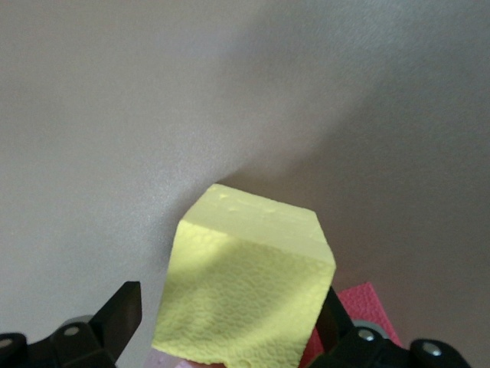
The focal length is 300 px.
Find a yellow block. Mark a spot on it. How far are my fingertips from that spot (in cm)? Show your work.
Where the fingertips would meet: at (228, 299), depth ≈ 16.4 cm
Yellow block: at (245, 287), depth ≈ 11.1 cm
Ahead = object depth - fingertip depth = 11.1 - 16.4 = -5.3 cm
Right of the fingertips ≈ 1.0 cm
Down from the fingertips ≈ -2.5 cm
Distance = √(ahead² + right² + down²) = √((-5.3)² + 1.0² + (-2.5)²) = 5.9 cm
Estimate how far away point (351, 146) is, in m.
0.157
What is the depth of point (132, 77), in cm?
16.1
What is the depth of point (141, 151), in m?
0.169
